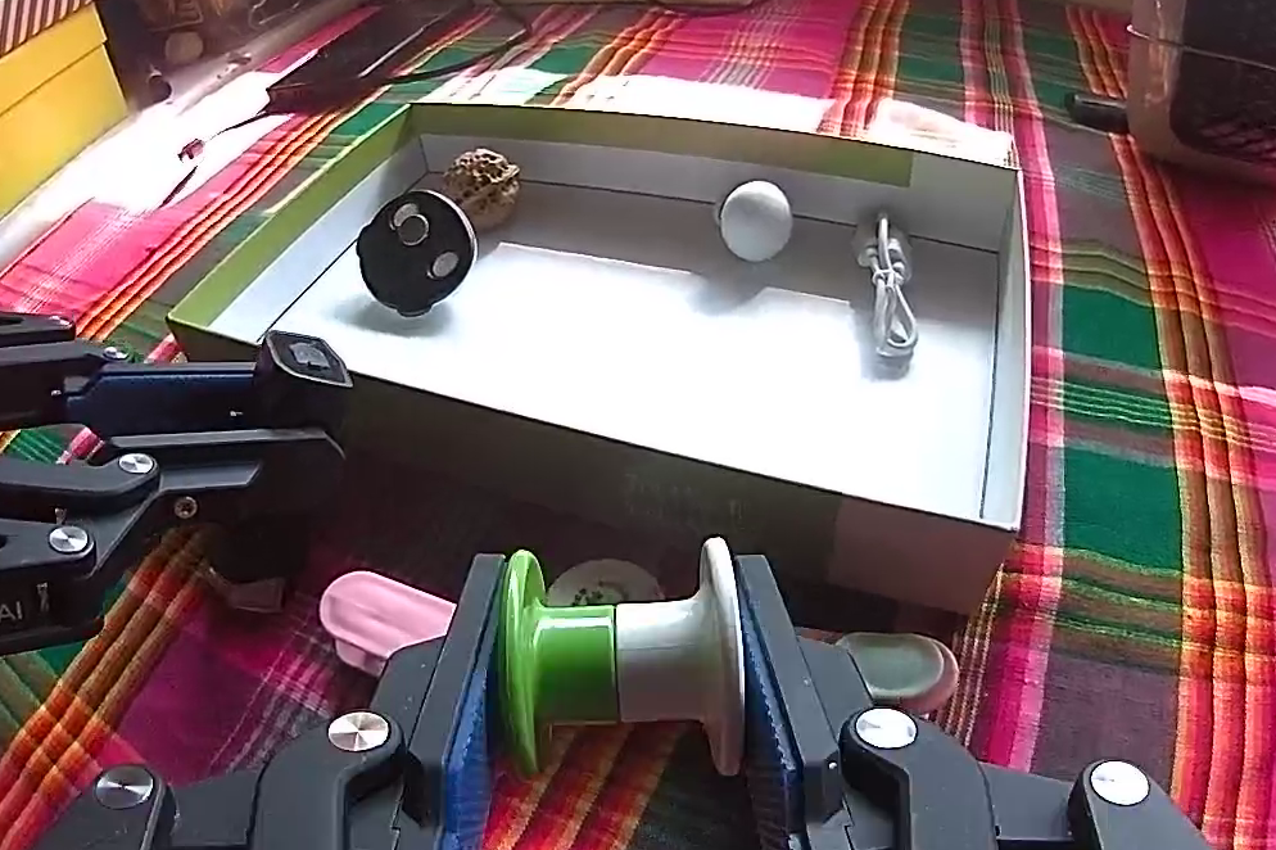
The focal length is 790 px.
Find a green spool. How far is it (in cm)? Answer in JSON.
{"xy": [555, 647], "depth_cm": 9.7}
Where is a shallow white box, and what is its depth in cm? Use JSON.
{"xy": [633, 375], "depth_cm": 23.2}
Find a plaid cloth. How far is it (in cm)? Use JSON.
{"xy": [1204, 543], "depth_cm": 16.5}
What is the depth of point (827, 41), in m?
0.41
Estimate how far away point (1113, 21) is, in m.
0.43
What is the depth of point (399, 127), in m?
0.31
